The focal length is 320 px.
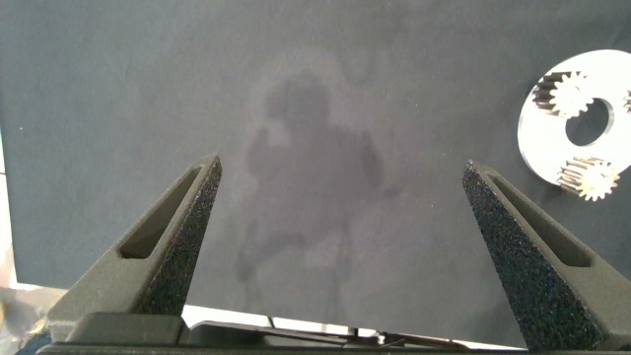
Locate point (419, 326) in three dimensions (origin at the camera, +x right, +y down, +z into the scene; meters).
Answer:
(0.130, 0.187, 0.397)

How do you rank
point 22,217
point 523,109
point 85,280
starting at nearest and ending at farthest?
point 85,280
point 523,109
point 22,217

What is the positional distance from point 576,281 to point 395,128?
0.889 ft

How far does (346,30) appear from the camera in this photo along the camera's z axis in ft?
1.003

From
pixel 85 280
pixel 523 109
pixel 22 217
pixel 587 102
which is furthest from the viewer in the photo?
pixel 22 217

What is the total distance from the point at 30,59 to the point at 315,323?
0.428m

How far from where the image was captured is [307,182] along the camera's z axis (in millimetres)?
345

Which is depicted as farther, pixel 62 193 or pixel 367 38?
pixel 62 193

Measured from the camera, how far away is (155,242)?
87 mm

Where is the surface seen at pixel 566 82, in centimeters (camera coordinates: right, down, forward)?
(22.8, -8.6, 28.7)

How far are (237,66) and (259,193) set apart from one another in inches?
5.20

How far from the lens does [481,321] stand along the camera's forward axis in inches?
15.61

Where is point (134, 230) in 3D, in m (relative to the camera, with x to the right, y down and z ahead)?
(-0.048, 0.014, 0.085)

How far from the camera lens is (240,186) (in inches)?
13.57

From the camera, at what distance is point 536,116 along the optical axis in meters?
0.325

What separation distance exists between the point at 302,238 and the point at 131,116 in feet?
0.717

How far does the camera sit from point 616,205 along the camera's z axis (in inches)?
14.08

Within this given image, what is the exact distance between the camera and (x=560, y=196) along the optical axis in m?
0.354

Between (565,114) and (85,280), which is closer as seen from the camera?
(85,280)

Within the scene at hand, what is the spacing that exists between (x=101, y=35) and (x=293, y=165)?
8.70 inches

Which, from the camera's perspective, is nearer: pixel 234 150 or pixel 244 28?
pixel 244 28

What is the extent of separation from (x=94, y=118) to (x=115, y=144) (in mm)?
32

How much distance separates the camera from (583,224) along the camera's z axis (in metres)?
0.364
